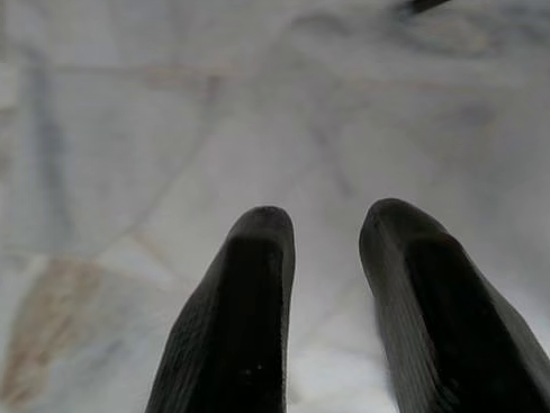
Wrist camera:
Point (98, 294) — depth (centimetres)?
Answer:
Point (98, 294) sits about 81.0 cm away.
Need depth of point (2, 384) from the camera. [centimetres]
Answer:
Approximately 85.2 cm.
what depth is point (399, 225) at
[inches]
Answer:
Close to 3.1 in.
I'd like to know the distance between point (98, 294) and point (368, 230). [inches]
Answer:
Looks like 31.4 in.
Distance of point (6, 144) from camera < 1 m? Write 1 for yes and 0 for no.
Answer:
1
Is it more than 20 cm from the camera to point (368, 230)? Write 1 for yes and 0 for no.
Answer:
0
